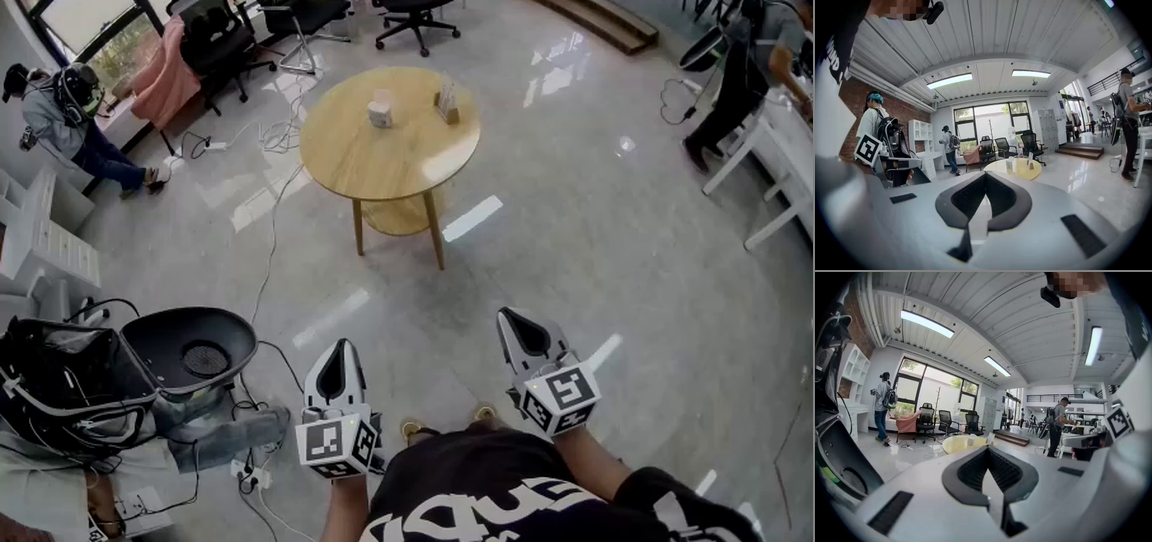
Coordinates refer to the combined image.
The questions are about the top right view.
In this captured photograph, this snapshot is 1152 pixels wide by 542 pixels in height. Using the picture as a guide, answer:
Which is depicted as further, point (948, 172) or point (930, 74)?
point (948, 172)

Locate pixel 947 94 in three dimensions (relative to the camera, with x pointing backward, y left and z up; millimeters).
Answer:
(-2878, 1554, 1545)

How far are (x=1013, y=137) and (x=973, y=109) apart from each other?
223.7cm

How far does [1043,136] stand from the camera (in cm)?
279.9

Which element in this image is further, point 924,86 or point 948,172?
point 948,172

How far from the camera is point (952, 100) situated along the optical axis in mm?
3356

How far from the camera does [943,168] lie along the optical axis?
292.0 centimetres

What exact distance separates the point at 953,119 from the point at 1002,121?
228.6 cm

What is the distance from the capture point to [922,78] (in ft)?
4.834

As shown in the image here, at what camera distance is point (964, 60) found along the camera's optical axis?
137.8 centimetres

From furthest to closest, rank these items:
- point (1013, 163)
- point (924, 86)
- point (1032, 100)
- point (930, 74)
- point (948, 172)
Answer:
point (1032, 100) > point (948, 172) > point (924, 86) > point (930, 74) > point (1013, 163)

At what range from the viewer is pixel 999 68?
6.306 feet

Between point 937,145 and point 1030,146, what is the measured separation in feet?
12.577

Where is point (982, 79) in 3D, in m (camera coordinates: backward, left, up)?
(-2.367, 0.096, 1.756)

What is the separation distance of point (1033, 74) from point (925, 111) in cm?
430.3

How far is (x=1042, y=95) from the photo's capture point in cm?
329.9

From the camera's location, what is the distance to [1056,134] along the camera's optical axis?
2789 mm
